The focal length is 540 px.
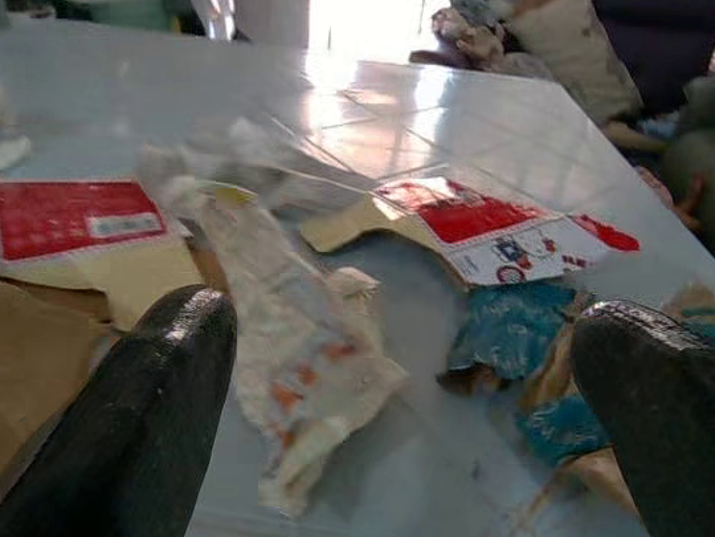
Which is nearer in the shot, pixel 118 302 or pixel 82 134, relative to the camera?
pixel 118 302

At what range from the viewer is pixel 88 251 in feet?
0.903

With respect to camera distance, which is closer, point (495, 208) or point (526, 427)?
point (526, 427)

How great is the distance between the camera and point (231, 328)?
0.326 feet

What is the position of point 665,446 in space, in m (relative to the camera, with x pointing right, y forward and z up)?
(0.044, 0.075, -0.025)

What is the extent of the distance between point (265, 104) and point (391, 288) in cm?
36.1

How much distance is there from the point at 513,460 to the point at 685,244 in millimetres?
278

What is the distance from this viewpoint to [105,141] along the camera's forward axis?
442mm

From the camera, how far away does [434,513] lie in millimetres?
185

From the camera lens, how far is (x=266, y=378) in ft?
0.662

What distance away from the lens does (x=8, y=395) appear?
0.198 m

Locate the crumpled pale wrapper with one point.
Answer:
(289, 341)

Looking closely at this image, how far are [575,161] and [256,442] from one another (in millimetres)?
451

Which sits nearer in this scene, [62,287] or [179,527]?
[179,527]

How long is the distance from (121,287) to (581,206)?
352mm

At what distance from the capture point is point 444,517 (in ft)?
0.604

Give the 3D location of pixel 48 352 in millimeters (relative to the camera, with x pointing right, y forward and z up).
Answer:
(-116, 202, -31)

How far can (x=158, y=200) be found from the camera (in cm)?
32.5
